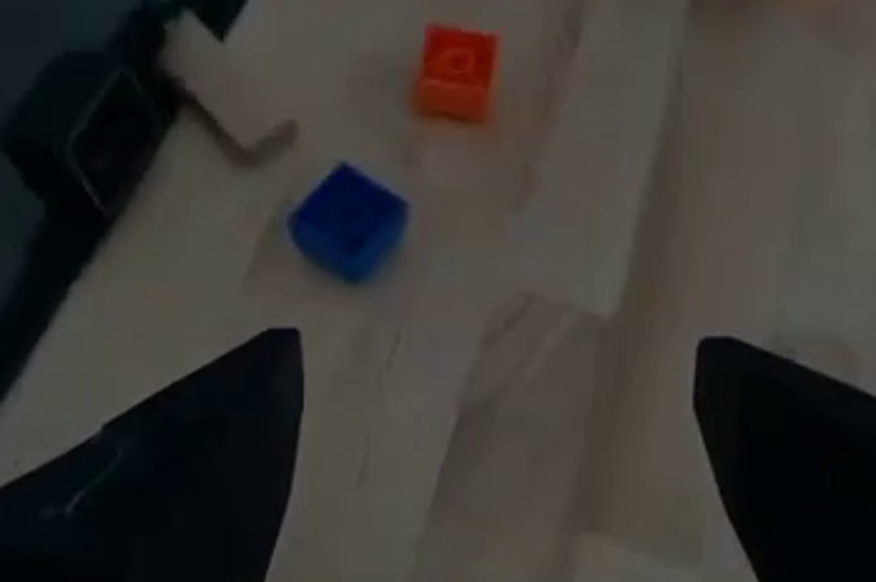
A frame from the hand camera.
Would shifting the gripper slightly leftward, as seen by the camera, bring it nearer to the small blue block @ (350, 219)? yes
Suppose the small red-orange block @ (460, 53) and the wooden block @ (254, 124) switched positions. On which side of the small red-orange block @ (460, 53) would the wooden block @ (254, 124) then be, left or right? right
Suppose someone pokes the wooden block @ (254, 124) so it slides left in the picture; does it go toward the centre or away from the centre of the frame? away from the centre
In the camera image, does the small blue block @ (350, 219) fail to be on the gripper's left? no
